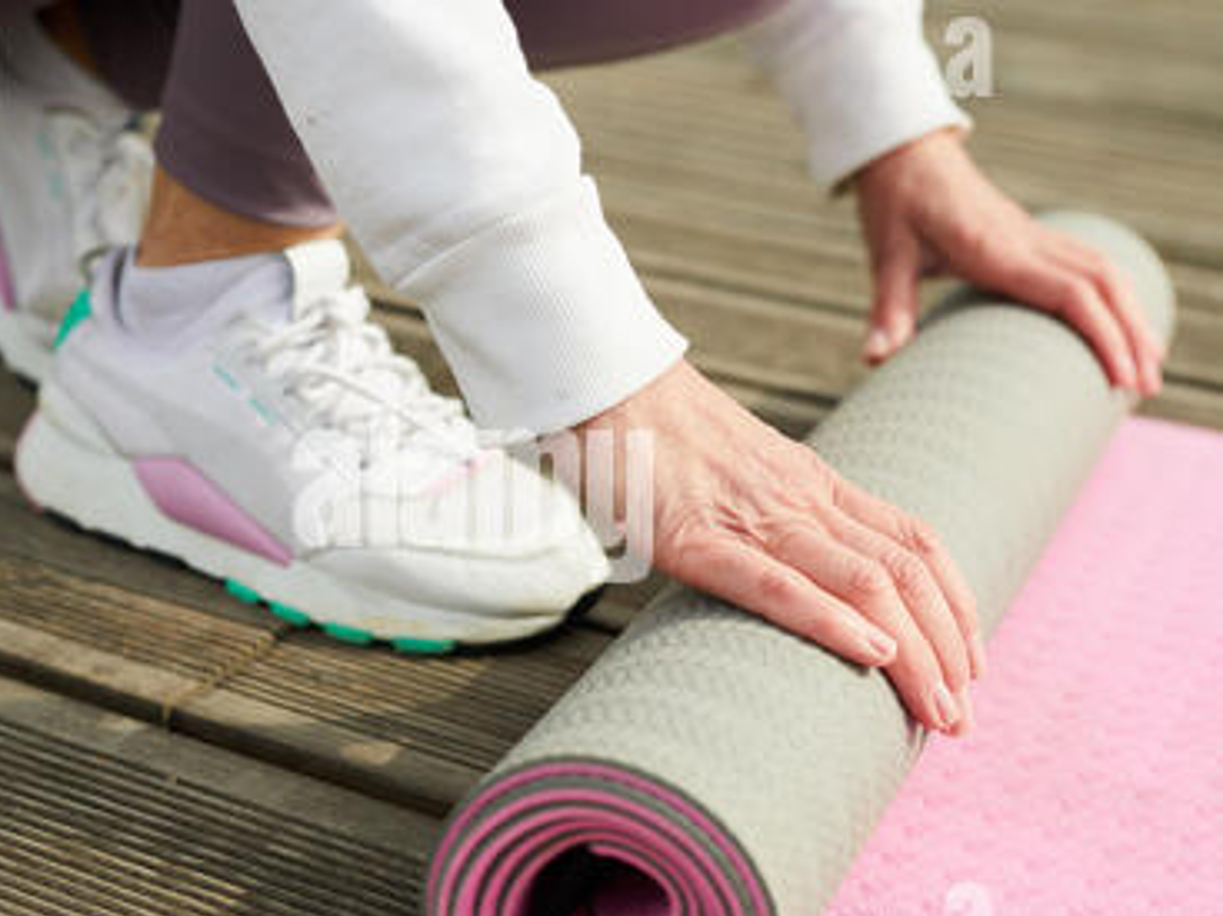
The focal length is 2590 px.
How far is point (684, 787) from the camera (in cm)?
95.0
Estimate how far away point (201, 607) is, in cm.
129.7
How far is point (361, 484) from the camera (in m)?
1.265
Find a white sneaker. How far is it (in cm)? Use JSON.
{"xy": [304, 467], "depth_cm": 127.2}
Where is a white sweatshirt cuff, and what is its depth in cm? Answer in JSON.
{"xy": [544, 318], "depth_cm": 105.1}
